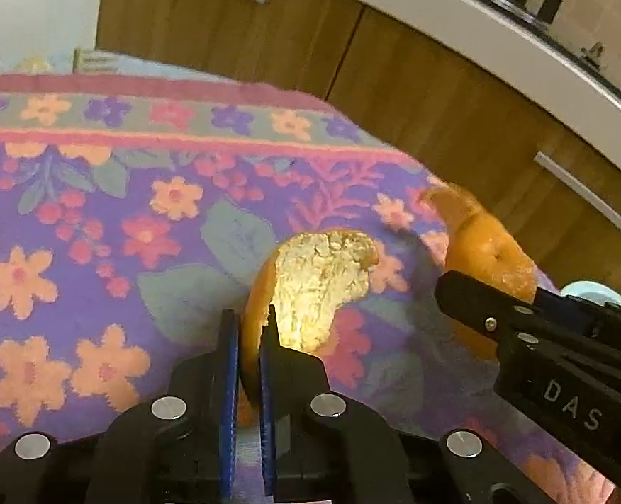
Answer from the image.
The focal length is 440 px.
The depth of the point at <25, 2> is 40.8 cm.
Along the camera's viewing axis, the point at <239, 497> is 12.3 cm out.
The point at <123, 52> is at a depth of 56.1 cm.
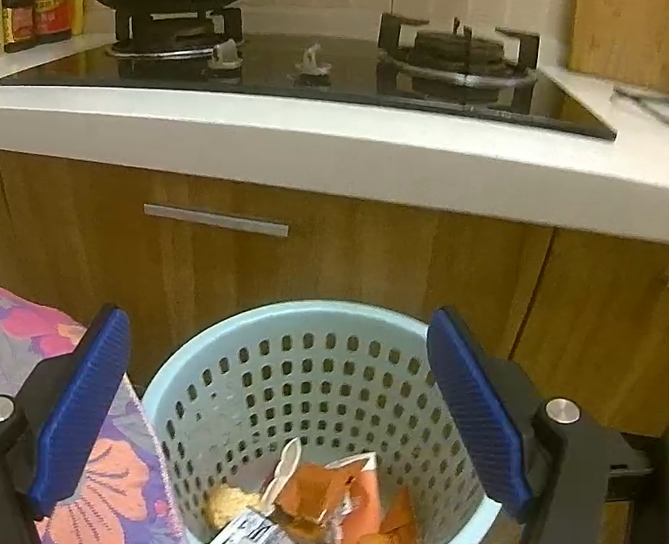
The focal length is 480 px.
The depth of the point at <354, 63> is 56.4 cm.
Along the camera's viewing axis, the point at <104, 109> is 37.8 cm out.
The point at <658, 342> is at a depth of 41.7 cm.
